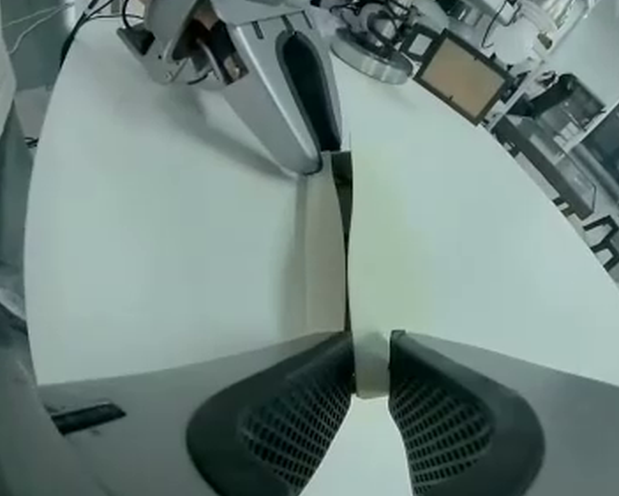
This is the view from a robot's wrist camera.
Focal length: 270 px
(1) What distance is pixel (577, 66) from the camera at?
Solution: 82.4 in
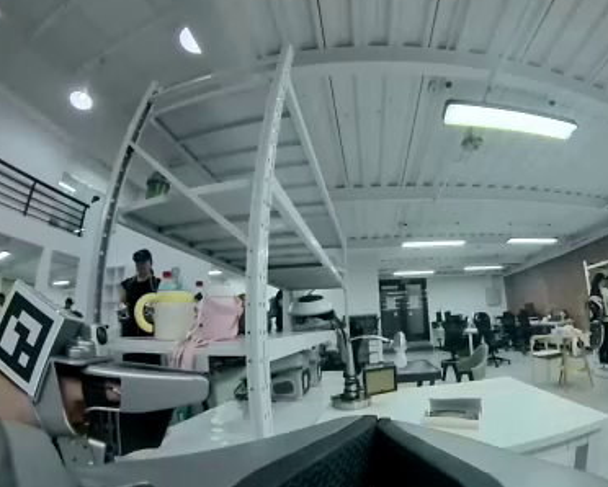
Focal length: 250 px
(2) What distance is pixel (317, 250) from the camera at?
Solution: 47.3 in
